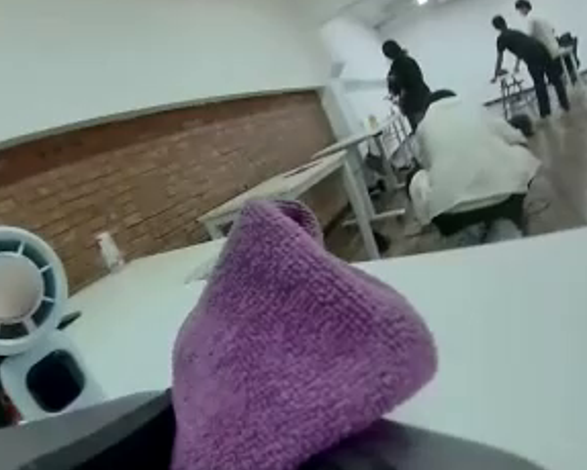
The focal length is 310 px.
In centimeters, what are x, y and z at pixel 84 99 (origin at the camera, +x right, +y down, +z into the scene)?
(-91.7, -64.4, 113.7)

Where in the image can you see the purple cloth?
(291, 344)

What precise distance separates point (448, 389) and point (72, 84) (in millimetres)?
1609

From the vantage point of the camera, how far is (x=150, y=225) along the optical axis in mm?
1473

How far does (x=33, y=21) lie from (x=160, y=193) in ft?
3.585

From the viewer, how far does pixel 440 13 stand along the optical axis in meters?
5.446

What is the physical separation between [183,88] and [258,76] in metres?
0.844

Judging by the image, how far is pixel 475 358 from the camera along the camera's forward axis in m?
0.190

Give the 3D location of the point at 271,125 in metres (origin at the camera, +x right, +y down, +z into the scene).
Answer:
(-0.162, -0.906, 2.516)

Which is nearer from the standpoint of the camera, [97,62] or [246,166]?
[97,62]

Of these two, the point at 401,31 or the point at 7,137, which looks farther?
the point at 401,31

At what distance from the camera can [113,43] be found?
1.290m

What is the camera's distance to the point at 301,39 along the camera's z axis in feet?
10.083

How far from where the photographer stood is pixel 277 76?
98.69 inches

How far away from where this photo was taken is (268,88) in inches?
93.21

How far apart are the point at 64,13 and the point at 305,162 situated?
219.0cm

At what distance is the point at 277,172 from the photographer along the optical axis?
8.083 ft

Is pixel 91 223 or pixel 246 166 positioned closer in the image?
pixel 91 223
